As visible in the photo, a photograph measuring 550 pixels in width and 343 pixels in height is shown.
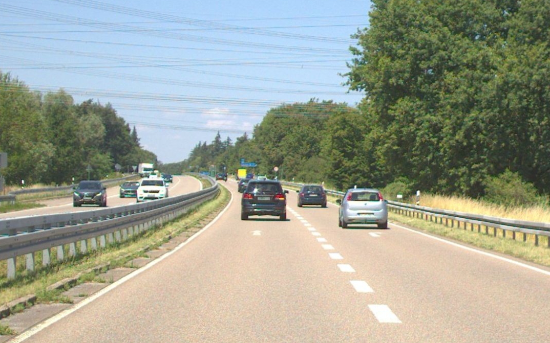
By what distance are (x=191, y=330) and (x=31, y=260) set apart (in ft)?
30.8

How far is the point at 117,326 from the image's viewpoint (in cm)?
1885

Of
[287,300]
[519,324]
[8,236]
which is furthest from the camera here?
[8,236]

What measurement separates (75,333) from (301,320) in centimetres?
302

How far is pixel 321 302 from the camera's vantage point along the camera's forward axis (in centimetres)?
2298

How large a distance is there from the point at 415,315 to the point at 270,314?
5.66 ft

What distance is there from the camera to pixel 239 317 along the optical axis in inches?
789

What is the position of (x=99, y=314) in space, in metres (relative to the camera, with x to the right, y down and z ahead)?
(-2.06, 1.66, 20.67)

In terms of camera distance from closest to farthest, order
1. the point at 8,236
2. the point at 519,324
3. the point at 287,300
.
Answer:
the point at 519,324 → the point at 287,300 → the point at 8,236

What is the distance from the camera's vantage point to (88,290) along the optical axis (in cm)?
2563

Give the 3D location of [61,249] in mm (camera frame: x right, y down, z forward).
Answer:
(-3764, 1367, 31173)

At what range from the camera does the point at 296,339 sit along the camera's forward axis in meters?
17.5

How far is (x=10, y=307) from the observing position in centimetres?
2023

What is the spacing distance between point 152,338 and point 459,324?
3854mm

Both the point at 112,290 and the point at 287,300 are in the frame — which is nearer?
the point at 287,300

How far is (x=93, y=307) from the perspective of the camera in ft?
70.8

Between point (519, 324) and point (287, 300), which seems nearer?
point (519, 324)

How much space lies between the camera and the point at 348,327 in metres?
19.0

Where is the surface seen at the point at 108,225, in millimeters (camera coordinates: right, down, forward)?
(-3339, 1087, 35332)

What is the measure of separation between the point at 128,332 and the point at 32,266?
30.7ft

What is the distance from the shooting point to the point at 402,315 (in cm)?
2081

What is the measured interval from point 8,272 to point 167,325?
6.74m
